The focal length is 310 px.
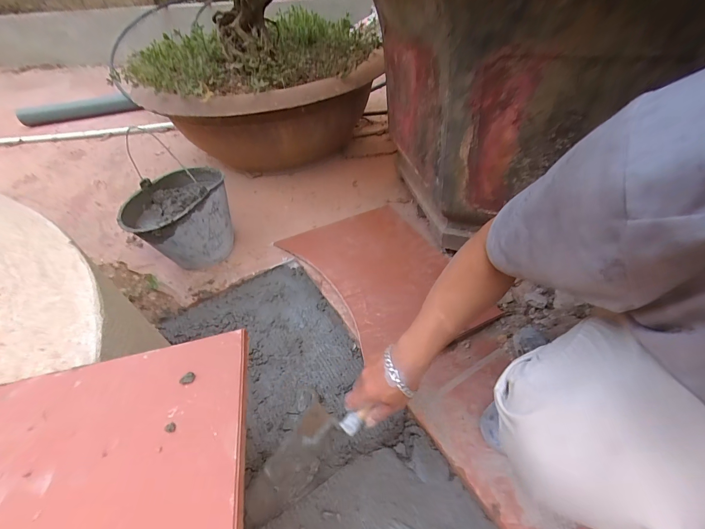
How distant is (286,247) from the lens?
89.4cm

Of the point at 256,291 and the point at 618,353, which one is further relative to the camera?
the point at 256,291

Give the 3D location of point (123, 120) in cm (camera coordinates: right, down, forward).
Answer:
(-133.1, -83.8, 180.9)

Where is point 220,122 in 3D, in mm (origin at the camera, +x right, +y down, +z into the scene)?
(-405, -438, 957)

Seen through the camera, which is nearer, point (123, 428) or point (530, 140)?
point (123, 428)

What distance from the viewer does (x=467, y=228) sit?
75.5 centimetres

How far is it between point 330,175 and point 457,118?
670 millimetres

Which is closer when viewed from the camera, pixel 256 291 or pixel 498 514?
pixel 498 514

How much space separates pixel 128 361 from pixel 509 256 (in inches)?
15.73

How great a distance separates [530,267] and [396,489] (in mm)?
415

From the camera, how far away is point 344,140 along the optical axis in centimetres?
126.4

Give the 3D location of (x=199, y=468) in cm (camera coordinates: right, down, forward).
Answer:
(-10.8, 14.3, 21.8)

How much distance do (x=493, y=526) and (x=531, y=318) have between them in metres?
0.395

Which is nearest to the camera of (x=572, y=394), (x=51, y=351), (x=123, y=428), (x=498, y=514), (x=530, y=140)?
(x=572, y=394)

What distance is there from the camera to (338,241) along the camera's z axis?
2.823ft

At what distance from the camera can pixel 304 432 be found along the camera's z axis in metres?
0.476

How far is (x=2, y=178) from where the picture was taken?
137.8 centimetres

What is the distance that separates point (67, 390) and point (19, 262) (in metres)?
0.281

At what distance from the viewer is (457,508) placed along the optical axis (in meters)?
0.476

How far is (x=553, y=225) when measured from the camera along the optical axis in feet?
0.845

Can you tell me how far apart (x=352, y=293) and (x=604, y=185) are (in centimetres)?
58.1

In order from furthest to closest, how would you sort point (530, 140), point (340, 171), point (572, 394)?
point (340, 171)
point (530, 140)
point (572, 394)

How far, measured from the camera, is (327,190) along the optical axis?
1111 millimetres
